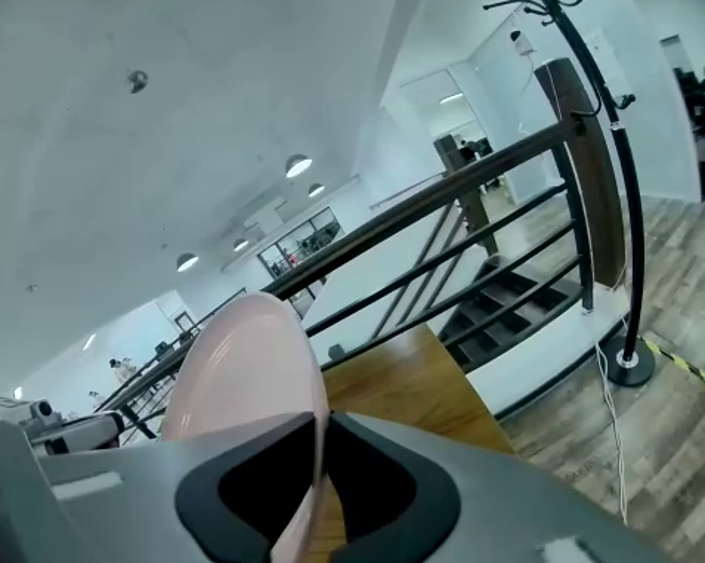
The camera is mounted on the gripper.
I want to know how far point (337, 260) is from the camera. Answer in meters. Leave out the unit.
0.74
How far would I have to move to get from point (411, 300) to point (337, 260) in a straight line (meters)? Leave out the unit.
1.70
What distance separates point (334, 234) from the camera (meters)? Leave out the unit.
7.20
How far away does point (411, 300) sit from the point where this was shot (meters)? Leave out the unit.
2.28
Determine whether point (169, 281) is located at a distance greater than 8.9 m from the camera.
no
